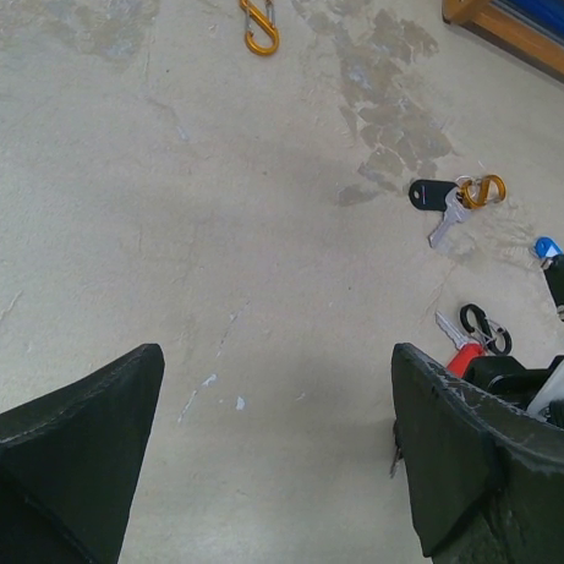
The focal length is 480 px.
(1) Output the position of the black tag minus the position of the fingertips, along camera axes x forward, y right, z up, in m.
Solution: (0.195, 0.098, 0.083)
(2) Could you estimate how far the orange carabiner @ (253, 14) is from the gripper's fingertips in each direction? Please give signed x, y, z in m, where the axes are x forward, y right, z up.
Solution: (0.154, -0.023, 0.191)
